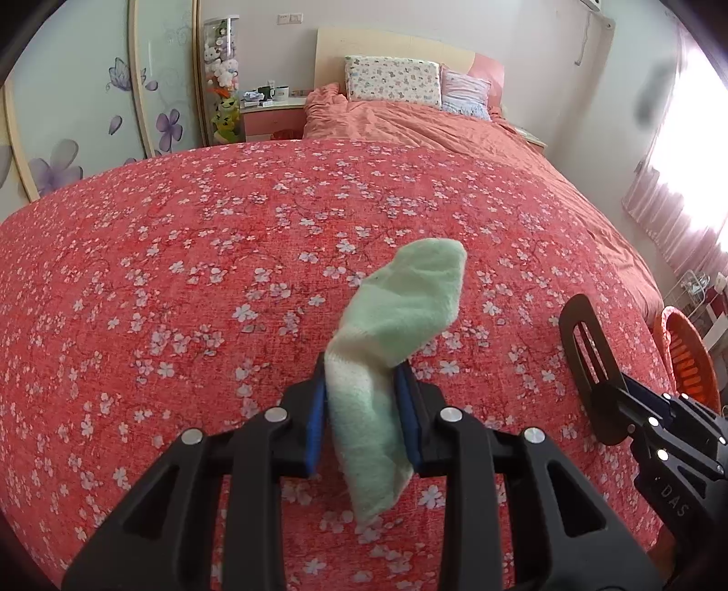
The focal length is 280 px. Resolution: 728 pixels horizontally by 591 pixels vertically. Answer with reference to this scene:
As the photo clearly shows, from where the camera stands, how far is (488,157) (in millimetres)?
1090

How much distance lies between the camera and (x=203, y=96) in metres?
1.375

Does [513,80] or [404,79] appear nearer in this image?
[404,79]

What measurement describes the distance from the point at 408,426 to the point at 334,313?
0.087m

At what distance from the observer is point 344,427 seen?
0.287 ft

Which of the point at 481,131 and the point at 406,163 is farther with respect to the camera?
the point at 481,131

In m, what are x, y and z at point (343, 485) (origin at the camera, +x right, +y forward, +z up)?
(-0.008, 0.097, -0.078)

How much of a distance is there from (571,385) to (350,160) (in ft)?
0.955

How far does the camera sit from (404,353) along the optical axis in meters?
0.106

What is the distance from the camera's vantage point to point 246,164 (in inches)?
10.22

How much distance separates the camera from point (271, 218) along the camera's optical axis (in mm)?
200

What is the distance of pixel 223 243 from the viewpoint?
178 millimetres

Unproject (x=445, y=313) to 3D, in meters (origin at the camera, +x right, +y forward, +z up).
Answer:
(0.032, 0.107, -0.006)

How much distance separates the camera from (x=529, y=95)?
1.703 meters

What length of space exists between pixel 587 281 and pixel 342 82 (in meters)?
1.953

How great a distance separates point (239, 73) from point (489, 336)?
2.228 metres

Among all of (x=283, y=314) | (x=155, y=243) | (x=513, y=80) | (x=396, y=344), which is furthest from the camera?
(x=513, y=80)

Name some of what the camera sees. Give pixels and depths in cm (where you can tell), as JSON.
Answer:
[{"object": "basket", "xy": [686, 355]}, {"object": "pale green sock", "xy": [401, 309], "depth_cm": 11.1}, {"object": "red flowered bedspread", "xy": [181, 272], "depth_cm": 15.8}]
